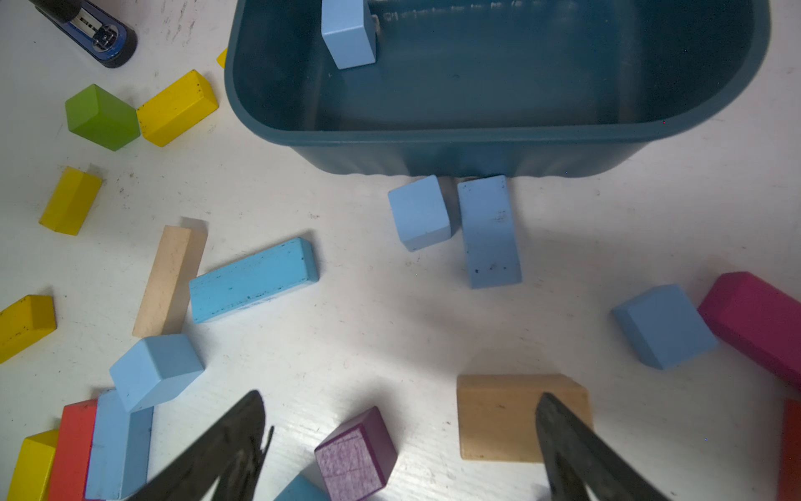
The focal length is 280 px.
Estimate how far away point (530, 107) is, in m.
0.184
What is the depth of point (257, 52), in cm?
16.7
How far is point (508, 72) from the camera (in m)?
0.192
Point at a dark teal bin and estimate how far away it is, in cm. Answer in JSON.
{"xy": [518, 87], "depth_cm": 18.9}
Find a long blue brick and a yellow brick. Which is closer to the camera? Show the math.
Long blue brick: pixel (282, 268), depth: about 18.2 cm
Yellow brick: pixel (185, 103), depth: about 22.4 cm
Comparison: 18.2 < 22.4
Closer: long blue brick
